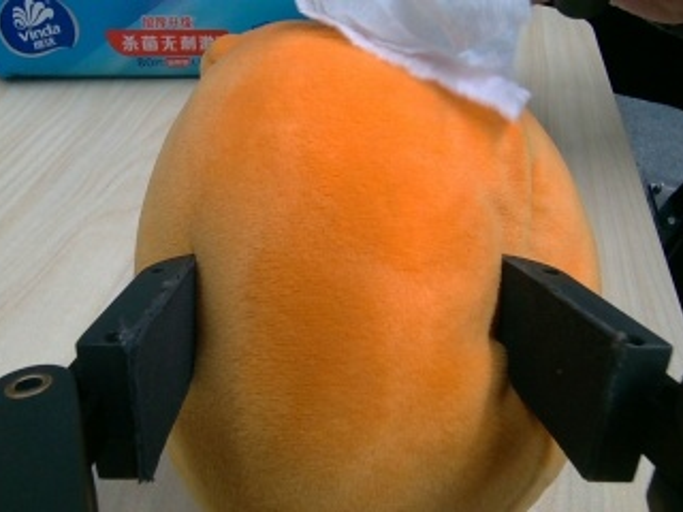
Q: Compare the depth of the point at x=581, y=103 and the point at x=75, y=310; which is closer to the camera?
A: point at x=75, y=310
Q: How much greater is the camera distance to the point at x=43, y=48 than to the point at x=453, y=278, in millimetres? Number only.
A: 133
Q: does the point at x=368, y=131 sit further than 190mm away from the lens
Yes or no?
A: no
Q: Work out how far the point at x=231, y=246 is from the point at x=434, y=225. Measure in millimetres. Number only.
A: 37
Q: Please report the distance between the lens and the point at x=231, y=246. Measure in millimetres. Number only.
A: 84
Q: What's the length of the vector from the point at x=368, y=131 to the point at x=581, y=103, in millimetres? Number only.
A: 279
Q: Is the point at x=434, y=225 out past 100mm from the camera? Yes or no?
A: no
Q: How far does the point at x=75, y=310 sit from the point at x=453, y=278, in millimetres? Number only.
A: 140
